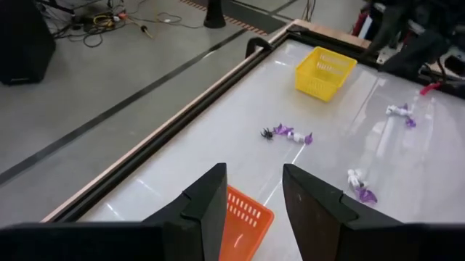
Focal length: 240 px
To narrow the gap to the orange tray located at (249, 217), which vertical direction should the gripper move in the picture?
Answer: Down
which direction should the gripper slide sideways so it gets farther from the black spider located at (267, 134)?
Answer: Left
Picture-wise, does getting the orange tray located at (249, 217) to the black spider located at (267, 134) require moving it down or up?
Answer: Up
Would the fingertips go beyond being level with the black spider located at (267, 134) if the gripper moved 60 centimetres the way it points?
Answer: Yes
